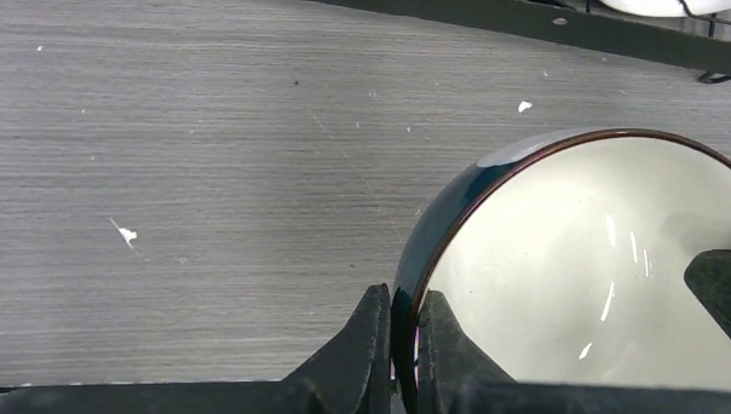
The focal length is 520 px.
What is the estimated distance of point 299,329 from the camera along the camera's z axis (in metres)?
0.356

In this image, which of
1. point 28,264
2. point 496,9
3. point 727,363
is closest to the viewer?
point 727,363

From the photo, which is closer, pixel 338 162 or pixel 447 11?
pixel 447 11

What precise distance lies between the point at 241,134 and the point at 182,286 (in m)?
0.107

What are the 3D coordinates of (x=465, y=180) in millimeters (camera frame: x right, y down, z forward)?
(26, -7, 133)

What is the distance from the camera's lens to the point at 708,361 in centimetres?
15.4

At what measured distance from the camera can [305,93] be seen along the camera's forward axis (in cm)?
35.7

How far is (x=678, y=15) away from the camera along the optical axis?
34.7 centimetres

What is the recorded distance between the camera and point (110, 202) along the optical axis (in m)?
0.353

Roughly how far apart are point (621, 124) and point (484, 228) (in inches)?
10.28

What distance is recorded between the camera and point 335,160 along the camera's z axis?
35.8cm

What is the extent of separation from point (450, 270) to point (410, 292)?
1.52 inches

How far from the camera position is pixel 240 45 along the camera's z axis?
356 millimetres

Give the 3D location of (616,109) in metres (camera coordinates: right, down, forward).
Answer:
(0.180, -0.070, 0.364)

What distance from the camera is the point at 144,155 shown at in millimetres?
354

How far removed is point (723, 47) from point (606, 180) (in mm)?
218

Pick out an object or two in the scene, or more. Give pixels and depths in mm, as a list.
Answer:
- dark teal bowl [588, 264]: 169 mm

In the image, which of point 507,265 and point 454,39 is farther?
point 454,39
